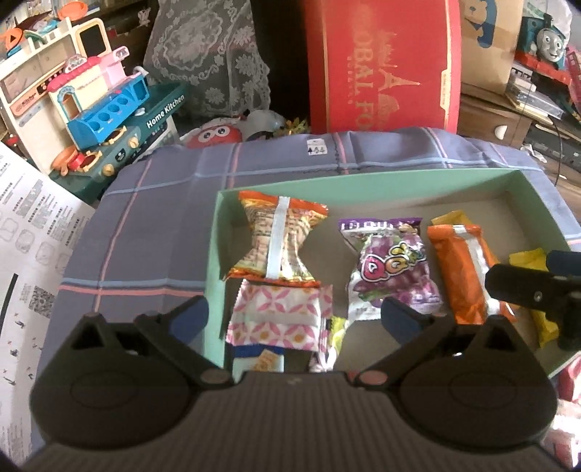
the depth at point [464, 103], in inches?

20.8 in

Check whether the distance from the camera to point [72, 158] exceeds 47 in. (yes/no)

no

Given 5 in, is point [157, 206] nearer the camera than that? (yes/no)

no

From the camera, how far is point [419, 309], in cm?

20.7 cm

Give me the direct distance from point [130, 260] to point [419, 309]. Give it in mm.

317 mm

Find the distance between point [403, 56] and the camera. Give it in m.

0.430 m

